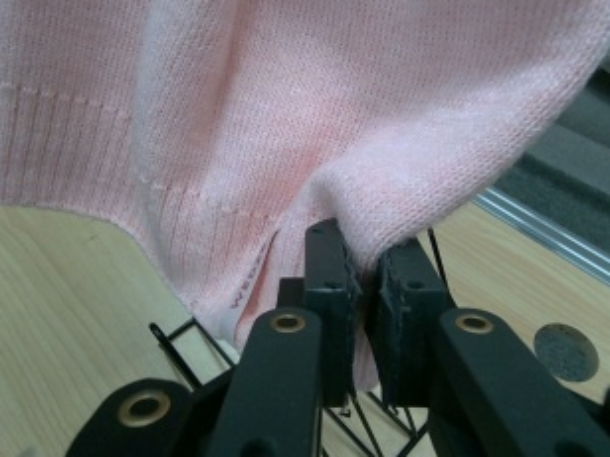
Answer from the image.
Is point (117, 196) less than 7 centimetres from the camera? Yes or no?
No
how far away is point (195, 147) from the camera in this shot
About 11.2 centimetres
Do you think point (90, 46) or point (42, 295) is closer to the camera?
Point (90, 46)
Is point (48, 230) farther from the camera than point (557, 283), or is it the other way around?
Point (48, 230)
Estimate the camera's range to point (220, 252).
About 11.6 centimetres
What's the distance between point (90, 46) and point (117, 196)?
About 3.7 centimetres
